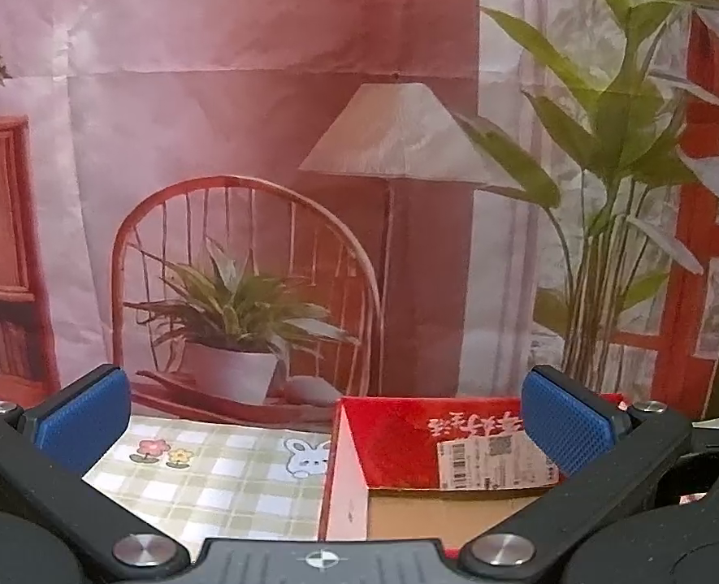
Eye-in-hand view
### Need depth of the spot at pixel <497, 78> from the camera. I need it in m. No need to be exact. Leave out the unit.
0.71

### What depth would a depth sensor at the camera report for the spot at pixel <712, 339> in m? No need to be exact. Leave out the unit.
0.78

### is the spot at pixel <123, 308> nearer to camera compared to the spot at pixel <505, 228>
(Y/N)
N

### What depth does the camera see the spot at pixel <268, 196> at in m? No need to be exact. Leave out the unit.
0.81

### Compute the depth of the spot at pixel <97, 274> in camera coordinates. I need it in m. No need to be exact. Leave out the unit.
0.89

